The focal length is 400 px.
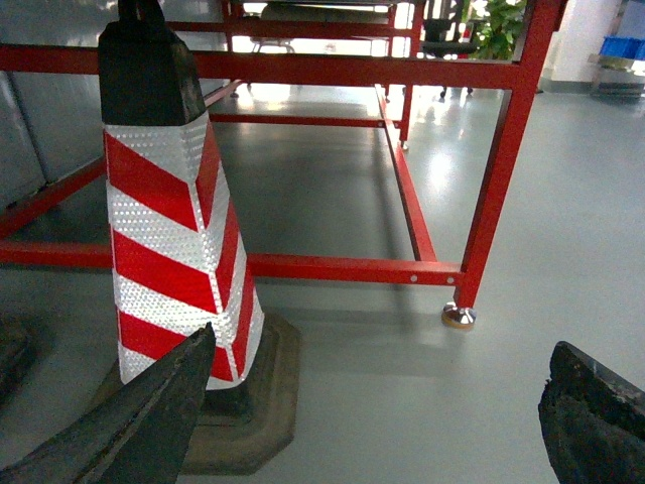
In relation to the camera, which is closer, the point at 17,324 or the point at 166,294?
the point at 166,294

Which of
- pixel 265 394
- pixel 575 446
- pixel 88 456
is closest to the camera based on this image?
pixel 88 456

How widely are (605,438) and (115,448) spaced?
0.285ft

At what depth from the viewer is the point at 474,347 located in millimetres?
887

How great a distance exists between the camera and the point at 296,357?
2.660 ft

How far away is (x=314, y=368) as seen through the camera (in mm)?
823

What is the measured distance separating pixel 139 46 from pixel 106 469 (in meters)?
0.503

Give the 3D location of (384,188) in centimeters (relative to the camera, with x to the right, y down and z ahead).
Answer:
(22.1, -25.0, 162.8)

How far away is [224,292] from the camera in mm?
592

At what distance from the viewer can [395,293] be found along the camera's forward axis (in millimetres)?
1036

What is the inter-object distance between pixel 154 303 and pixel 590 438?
586mm

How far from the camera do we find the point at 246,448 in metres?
0.644

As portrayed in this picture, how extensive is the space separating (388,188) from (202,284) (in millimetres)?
1177

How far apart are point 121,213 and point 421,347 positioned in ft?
2.130

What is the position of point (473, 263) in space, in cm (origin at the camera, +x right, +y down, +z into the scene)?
(30.7, 2.9, 86.1)

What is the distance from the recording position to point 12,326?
31.83 inches

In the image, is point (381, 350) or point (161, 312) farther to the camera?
point (381, 350)

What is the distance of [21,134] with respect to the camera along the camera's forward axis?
1233 millimetres

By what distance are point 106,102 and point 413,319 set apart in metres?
0.751

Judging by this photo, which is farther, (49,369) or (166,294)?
(49,369)

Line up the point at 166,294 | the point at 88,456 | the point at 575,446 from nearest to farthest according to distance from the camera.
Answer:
the point at 88,456 → the point at 575,446 → the point at 166,294

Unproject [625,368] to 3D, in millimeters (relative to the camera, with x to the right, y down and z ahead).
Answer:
(614, 247, 832)

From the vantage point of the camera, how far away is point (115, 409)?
0.072 meters
